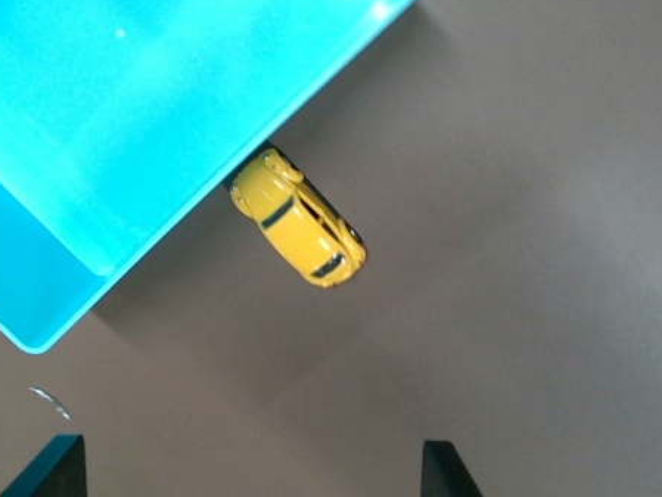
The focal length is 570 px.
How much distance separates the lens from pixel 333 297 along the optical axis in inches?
16.98

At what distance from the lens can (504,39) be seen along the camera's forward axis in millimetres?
366

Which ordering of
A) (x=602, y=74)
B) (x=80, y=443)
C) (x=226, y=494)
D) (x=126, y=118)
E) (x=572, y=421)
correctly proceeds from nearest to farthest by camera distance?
(x=80, y=443) → (x=602, y=74) → (x=126, y=118) → (x=572, y=421) → (x=226, y=494)

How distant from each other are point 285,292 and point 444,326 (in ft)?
0.399

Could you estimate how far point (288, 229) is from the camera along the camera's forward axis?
0.385 m

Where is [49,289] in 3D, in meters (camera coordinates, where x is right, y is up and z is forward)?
(-0.197, -0.029, 0.386)

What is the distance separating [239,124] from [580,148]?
0.227 meters

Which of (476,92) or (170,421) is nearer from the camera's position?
(476,92)

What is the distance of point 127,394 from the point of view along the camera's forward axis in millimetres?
473

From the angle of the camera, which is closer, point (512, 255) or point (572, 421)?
point (512, 255)

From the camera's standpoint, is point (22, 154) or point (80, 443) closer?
point (80, 443)

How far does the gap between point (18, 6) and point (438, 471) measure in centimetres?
40.3

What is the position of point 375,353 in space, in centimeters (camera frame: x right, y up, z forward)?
(3.3, -8.1, 44.3)

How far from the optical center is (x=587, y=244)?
0.405 meters

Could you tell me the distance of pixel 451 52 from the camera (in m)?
0.371

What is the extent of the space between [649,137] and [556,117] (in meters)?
0.060

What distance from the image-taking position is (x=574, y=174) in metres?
0.390

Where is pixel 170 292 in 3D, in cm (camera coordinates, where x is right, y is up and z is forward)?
(-12.6, -3.5, 43.9)

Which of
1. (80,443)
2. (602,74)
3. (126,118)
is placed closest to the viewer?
(80,443)

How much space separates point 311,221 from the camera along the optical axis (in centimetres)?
38.3

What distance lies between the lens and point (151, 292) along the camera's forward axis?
441 millimetres

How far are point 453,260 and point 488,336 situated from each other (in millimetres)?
67

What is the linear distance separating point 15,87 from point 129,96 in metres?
0.085
